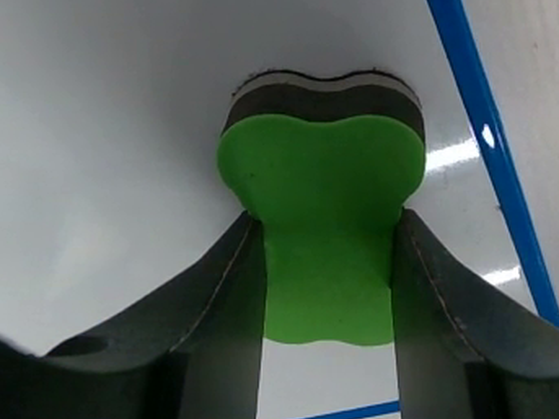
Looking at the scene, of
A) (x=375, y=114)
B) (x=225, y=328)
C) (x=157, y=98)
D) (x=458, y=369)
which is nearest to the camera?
(x=458, y=369)

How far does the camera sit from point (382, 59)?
0.418ft

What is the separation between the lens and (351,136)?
116 millimetres

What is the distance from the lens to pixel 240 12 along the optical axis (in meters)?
0.123

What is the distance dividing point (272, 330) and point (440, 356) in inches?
3.23

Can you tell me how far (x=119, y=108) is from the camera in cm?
14.3

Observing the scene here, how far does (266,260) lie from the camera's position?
0.456 ft

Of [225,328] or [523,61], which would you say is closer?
[225,328]

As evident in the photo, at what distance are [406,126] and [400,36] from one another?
21 mm

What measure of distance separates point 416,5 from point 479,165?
0.044 meters

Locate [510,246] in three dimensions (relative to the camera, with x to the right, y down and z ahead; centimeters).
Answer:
(6.1, 1.0, 16.3)

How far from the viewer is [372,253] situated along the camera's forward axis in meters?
0.135

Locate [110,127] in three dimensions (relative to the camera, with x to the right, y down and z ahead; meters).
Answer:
(-0.038, -0.019, 0.147)

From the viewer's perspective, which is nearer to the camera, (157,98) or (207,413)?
(207,413)

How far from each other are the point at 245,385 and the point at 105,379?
6.9cm

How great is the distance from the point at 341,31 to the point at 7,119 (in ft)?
0.259

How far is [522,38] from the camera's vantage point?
0.121 m

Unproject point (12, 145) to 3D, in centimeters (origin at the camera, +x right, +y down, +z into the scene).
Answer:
(-6.2, -1.5, 15.4)

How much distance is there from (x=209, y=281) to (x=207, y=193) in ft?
0.193

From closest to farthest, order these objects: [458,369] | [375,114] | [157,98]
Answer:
[458,369] < [375,114] < [157,98]

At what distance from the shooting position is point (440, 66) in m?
0.127

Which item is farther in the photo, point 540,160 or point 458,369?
point 540,160

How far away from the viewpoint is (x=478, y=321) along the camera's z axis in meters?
0.083
